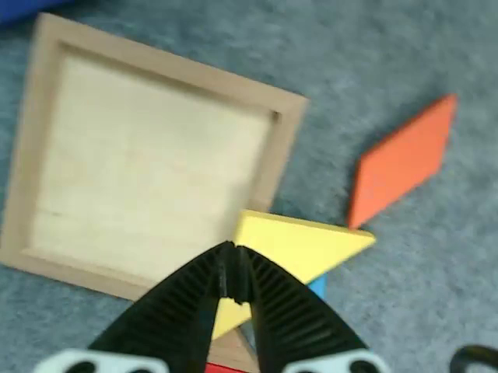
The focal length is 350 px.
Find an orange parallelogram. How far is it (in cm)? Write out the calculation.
Pixel: (401, 159)
Opposite edges: (384, 137), (419, 185)
Span in pixels = √((419 − 384)² + (185 − 137)²) = 59 px
Actual span ≈ 2.8 cm
Depth = focal length × actual span ÷ span in pixels = 350 × 2.8 ÷ 59 = 16.6 cm
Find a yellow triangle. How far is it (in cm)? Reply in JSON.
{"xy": [303, 245], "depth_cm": 16.6}
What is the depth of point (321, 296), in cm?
17.7
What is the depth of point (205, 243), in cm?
17.8
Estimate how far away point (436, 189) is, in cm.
17.1
